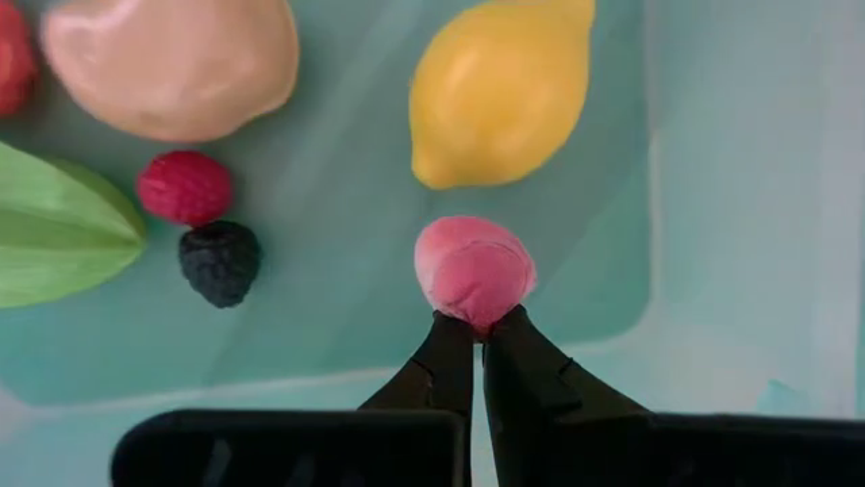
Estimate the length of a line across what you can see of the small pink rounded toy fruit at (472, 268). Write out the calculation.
True size ≈ 2.4 cm
Edges: (449, 314), (495, 223)
Apparent size = sqrt((495 - 449)^2 + (314 - 223)^2) = 102 px
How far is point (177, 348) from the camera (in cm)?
15.1
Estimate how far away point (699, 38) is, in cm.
13.4
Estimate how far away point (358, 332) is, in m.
0.152
